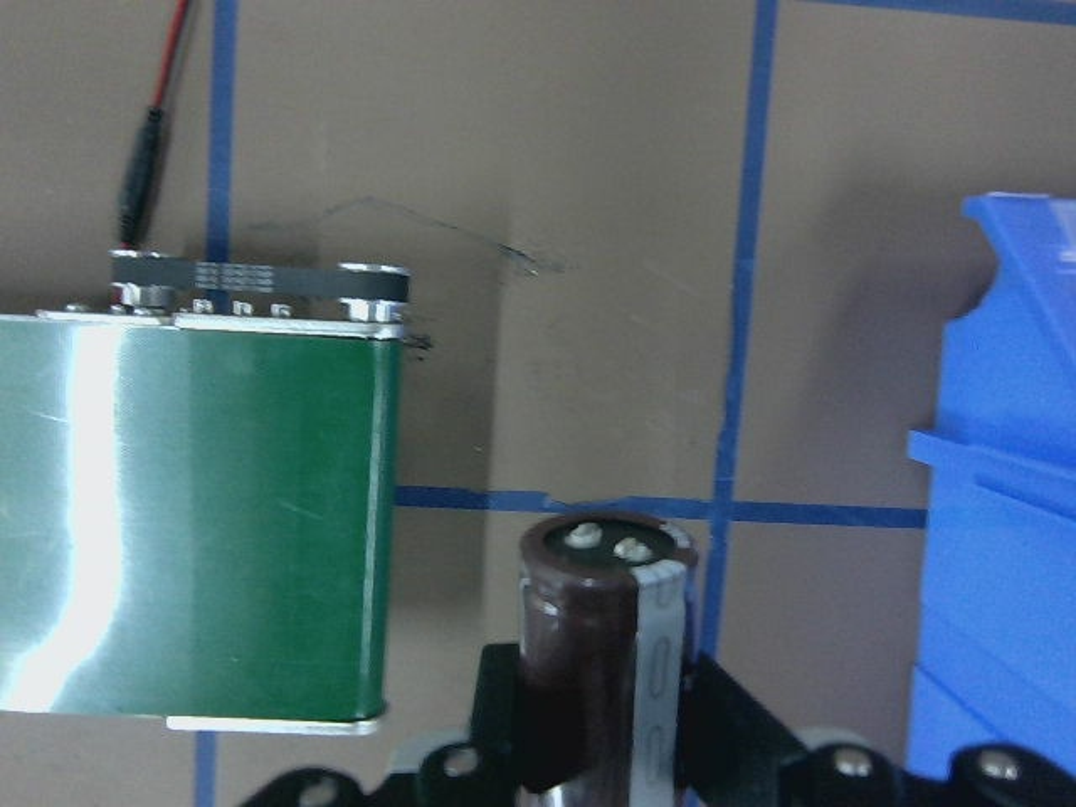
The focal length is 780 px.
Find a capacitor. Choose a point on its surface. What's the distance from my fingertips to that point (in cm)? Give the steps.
Where the fingertips would meet: pixel (600, 690), depth ~ 16.0 cm
Capacitor: pixel (607, 587), depth ~ 12.2 cm
Forward = object depth - fingertip depth = 12.2 - 16.0 = -3.8 cm
Right of the fingertips ~ -0.1 cm
Down from the fingertips ~ -3.0 cm
Total distance = sqrt(forward**2 + right**2 + down**2) = sqrt((-3.8)**2 + (-0.1)**2 + (-3.0)**2) = 4.8 cm
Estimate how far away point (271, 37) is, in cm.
34.2
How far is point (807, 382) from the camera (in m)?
0.37
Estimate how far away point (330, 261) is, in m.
0.35
